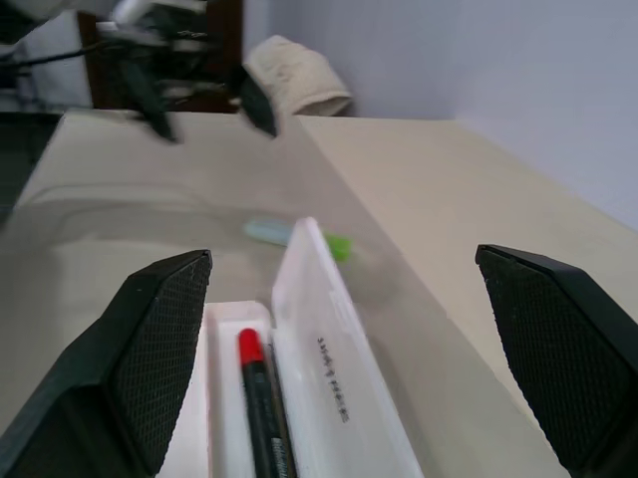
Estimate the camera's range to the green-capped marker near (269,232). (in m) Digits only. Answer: 0.401
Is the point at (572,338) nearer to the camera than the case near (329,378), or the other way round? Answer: point at (572,338)
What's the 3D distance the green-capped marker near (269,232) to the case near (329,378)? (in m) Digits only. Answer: 0.214
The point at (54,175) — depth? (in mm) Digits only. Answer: 445
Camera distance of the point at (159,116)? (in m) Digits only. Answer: 0.253
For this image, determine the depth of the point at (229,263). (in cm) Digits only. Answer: 36.6
